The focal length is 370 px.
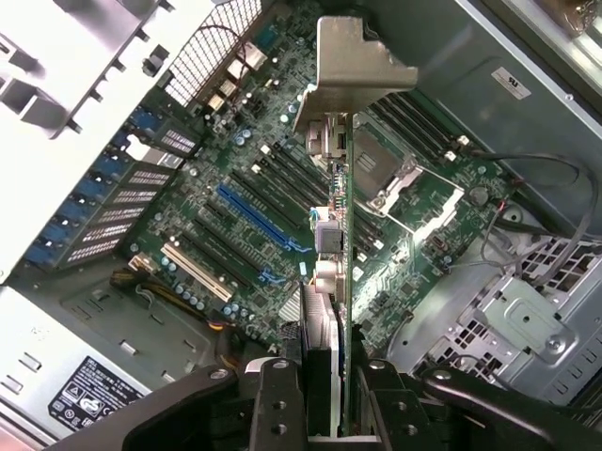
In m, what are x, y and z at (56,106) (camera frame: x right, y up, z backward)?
(-0.248, 0.126, -0.374)

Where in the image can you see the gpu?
(327, 235)

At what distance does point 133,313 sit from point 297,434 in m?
0.282

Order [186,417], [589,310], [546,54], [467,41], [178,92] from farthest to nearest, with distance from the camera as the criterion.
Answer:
[589,310]
[178,92]
[467,41]
[546,54]
[186,417]

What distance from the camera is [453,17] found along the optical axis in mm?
254

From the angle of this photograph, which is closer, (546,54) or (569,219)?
(546,54)

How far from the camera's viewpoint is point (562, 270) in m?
0.351

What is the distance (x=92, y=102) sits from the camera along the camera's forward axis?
387mm

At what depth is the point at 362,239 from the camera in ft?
1.274

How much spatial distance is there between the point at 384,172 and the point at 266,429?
0.336m

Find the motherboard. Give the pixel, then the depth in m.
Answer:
[236,216], 0.384 m

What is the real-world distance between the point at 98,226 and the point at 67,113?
170mm

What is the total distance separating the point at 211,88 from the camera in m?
0.353

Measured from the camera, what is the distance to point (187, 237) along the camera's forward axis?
37.5cm

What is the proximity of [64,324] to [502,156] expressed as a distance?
376 millimetres

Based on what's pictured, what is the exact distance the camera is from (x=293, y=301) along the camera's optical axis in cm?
38.8

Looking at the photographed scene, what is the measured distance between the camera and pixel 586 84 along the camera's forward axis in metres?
0.235

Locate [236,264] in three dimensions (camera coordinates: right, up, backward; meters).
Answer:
(-0.066, -0.036, -0.388)

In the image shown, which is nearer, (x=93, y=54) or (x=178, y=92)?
(x=178, y=92)
